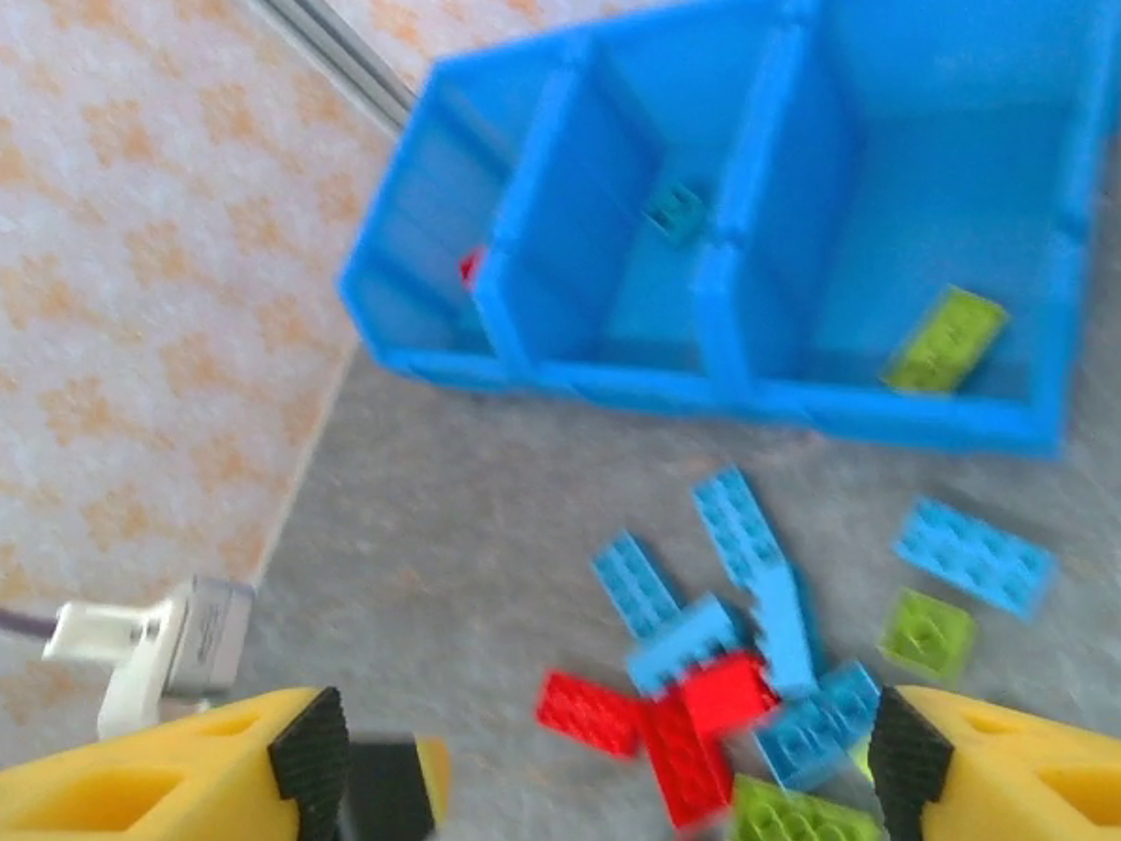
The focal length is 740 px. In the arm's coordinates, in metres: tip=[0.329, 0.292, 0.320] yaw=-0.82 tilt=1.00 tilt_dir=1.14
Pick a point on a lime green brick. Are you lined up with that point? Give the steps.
Lime green brick: at (943, 338)
Where the gripper would land if lowered straight down: (953, 768)
Gap right in the picture ≈ 0.037 m
Gap up in the picture ≈ 0.207 m
Picture right, in the arm's axes = (cos(yaw), sin(yaw)) = (cos(-0.82), sin(-0.82)) = (0.682, -0.731)
Picture up, in the arm's axes = (-sin(yaw), cos(yaw)) = (0.731, 0.682)
Move = gap right * picture right + gap up * picture up = 0.037 * (0.682, -0.731) + 0.207 * (0.731, 0.682) = (0.177, 0.114) m
New position = tip + move = (0.329, 0.292) + (0.177, 0.114) = (0.506, 0.406) m
Length of the move = sqrt(0.177^2 + 0.114^2) = 0.211 m
Lined up (within 0.02 m)? 0.211 >= 0.02, so no
